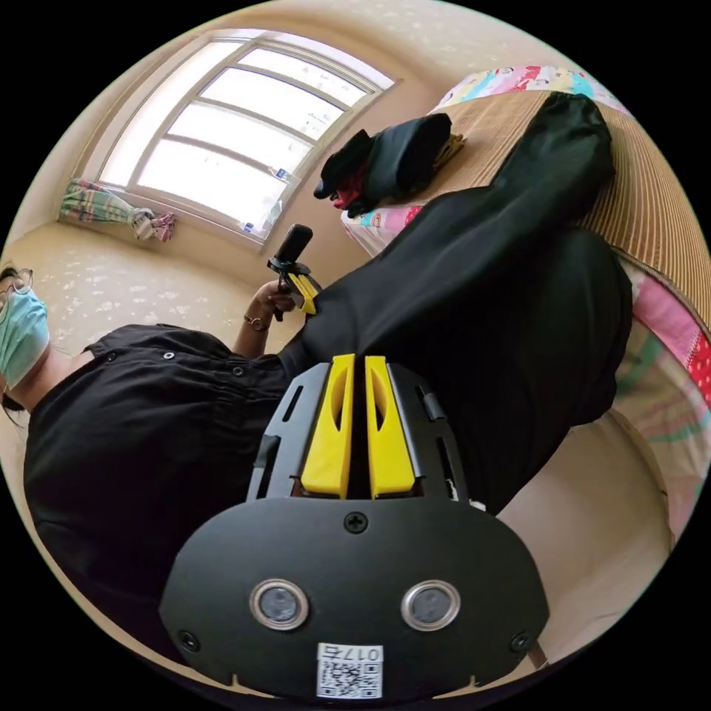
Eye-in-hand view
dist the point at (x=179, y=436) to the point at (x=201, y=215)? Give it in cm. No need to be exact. 168 centimetres
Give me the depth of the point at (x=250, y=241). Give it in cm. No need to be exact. 119 centimetres
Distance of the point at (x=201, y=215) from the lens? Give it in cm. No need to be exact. 99 centimetres
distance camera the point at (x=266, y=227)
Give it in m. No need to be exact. 1.23 metres
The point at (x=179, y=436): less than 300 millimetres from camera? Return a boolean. true
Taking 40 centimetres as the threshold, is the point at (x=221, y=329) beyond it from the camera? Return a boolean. true
